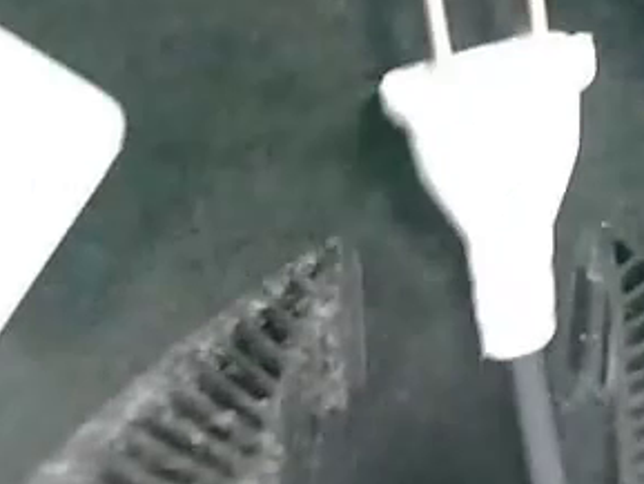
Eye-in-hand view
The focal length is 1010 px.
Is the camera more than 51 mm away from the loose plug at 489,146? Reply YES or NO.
YES.
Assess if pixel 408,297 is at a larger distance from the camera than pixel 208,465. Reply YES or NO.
YES.
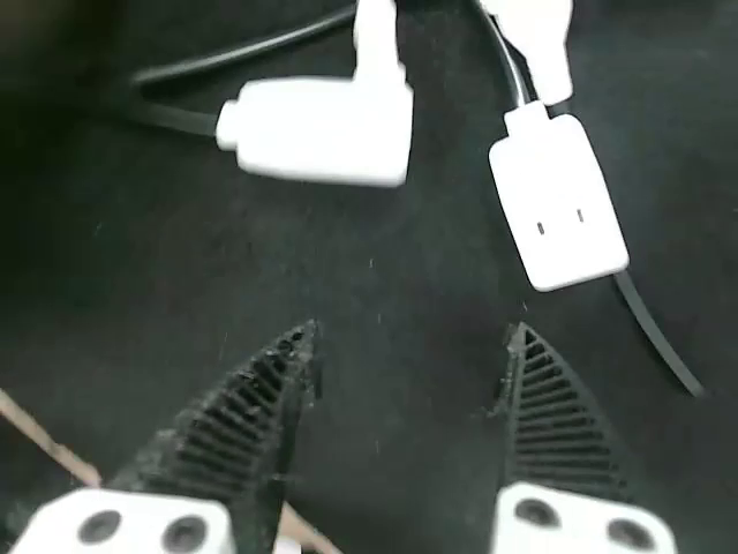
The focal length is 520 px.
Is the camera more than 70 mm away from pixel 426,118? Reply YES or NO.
YES.
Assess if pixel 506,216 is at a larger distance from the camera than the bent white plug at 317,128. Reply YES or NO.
YES.
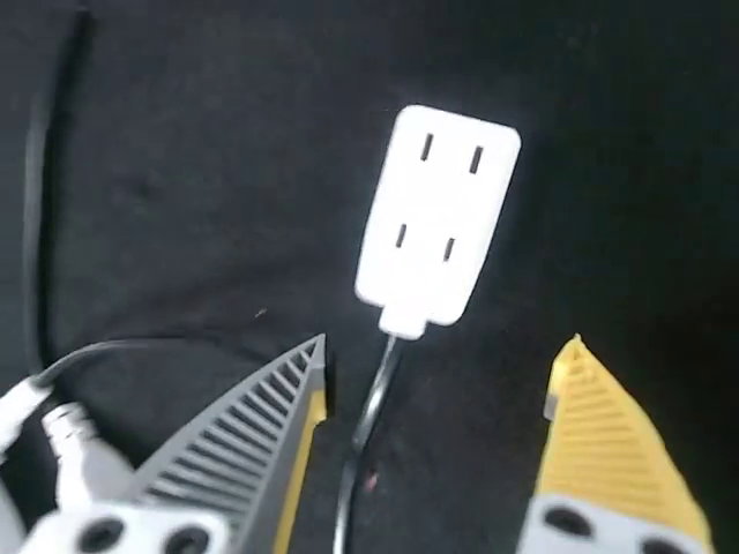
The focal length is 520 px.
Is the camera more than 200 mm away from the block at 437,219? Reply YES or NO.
NO.
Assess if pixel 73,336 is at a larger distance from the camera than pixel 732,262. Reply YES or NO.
YES.
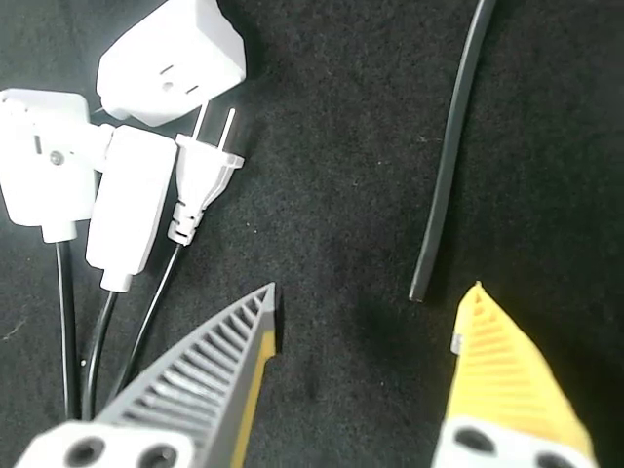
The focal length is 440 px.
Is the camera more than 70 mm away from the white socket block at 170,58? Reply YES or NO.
YES.
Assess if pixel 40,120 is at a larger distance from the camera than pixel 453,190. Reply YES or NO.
YES.
